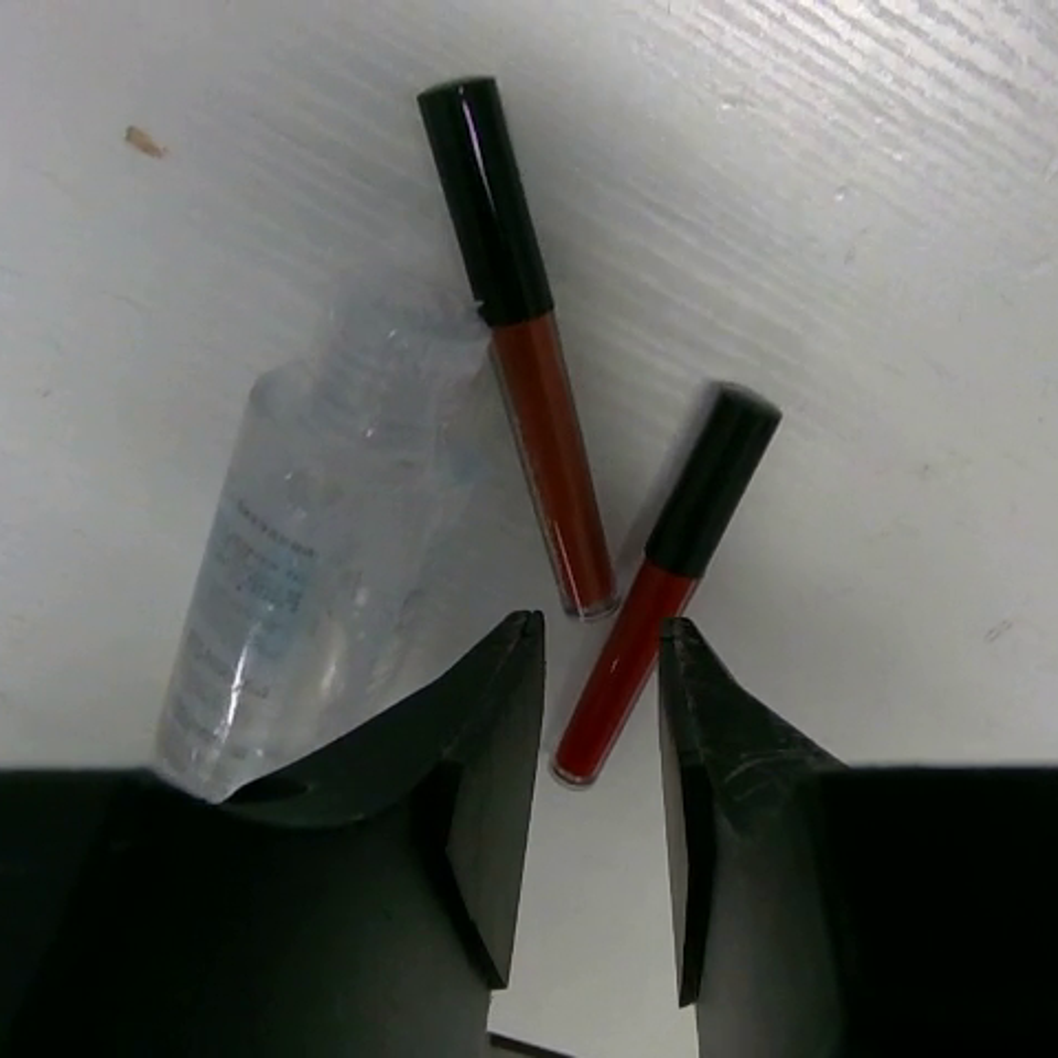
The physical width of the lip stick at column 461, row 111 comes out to 1.2 centimetres.
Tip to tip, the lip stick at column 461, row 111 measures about 10.3 centimetres.
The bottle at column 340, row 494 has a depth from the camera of 14.0 centimetres.
